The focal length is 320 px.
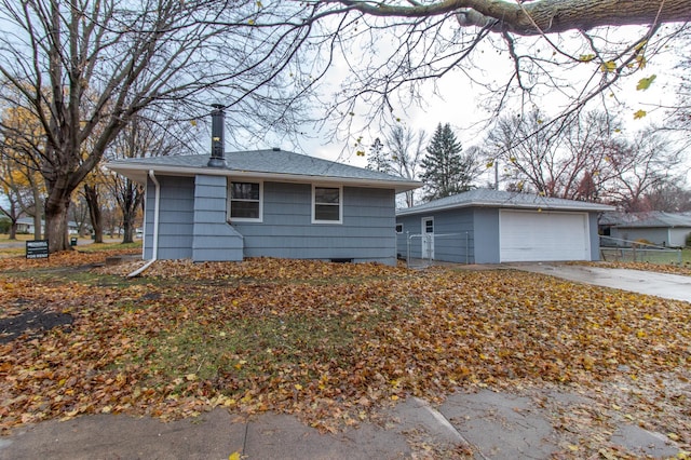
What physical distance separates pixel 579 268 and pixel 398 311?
33.1 ft

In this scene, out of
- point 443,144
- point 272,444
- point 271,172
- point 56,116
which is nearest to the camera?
point 272,444

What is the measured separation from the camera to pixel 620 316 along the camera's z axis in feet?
17.0

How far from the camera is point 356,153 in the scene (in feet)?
14.8

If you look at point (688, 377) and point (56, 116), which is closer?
point (688, 377)

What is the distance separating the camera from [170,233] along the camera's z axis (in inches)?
340

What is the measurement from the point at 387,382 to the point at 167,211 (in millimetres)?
8014

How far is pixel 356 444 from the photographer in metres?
2.05

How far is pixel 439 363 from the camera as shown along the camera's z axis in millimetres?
3314

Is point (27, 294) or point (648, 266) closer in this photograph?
point (27, 294)

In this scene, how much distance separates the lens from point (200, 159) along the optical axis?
9.20m

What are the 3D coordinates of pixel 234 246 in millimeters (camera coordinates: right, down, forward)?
(-2956, 447, 8438)

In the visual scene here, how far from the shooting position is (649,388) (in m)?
3.07

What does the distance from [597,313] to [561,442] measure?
414 centimetres

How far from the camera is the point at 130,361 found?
118 inches

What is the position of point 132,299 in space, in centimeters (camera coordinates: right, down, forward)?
(-328, 107, 486)

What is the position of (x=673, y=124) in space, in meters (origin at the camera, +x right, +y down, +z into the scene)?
(8.12, -2.61, 7.83)

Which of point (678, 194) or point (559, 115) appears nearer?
point (559, 115)

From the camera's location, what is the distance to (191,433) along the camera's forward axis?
6.88 feet

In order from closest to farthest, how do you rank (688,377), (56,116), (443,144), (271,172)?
(688,377) < (271,172) < (56,116) < (443,144)

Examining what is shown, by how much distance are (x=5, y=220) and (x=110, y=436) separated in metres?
65.1

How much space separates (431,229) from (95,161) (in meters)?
13.6

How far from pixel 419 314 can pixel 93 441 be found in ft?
12.6
